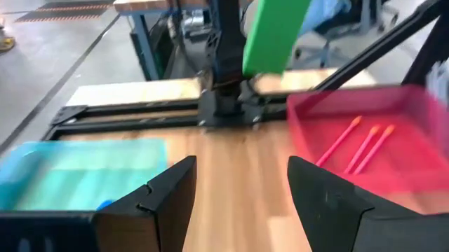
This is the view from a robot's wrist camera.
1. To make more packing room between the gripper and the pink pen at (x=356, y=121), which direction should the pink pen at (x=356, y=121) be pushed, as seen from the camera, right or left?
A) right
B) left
A
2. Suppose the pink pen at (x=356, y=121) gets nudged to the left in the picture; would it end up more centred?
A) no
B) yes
B
